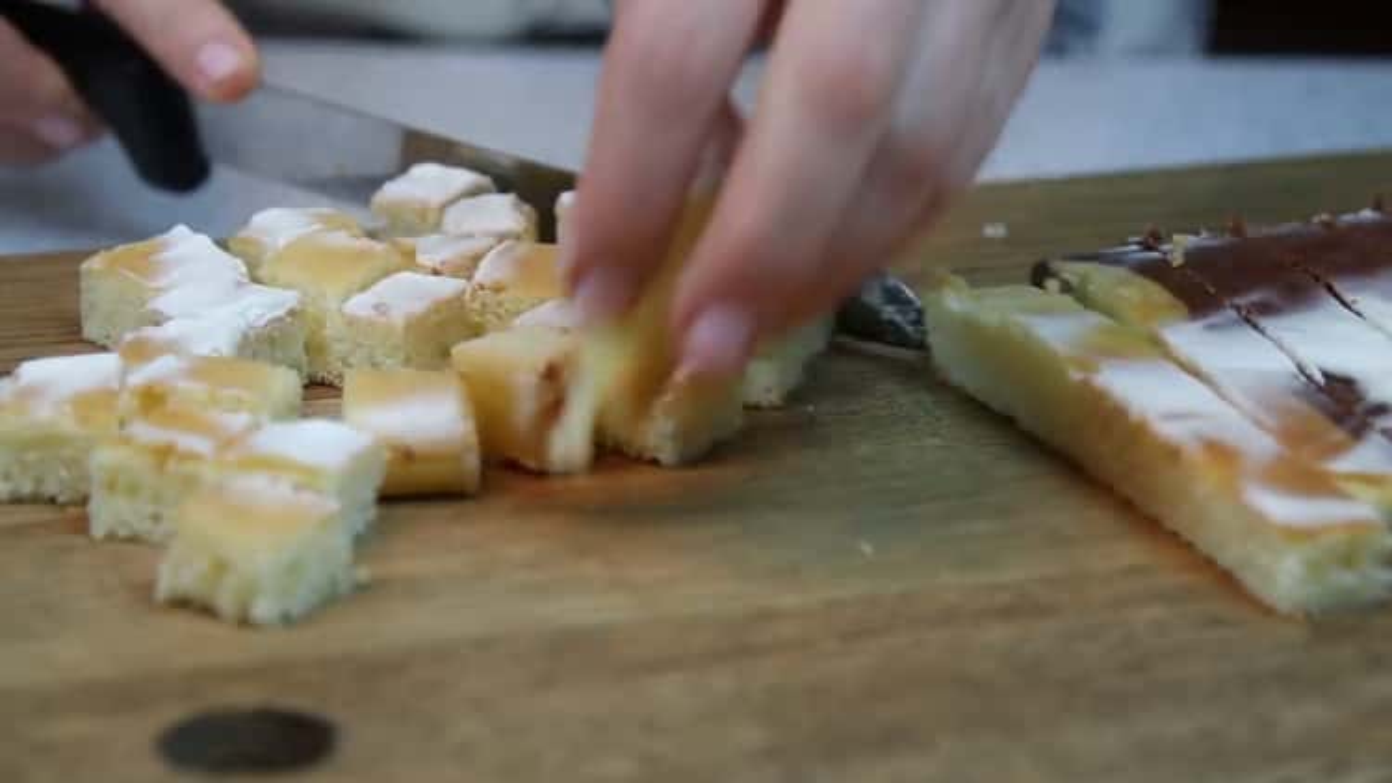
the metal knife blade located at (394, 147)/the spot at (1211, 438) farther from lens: the metal knife blade located at (394, 147)
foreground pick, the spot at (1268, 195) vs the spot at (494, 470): the spot at (494, 470)
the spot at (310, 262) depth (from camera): 42.7 cm
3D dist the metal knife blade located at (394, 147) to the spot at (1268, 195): 17.6 cm
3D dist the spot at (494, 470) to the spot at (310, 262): 5.9 cm
